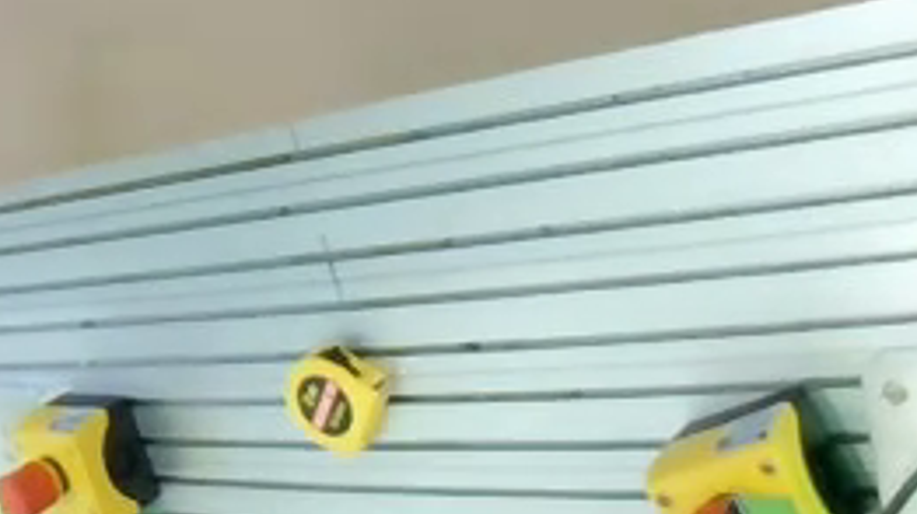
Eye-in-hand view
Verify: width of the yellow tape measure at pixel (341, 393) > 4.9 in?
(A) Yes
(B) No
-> B
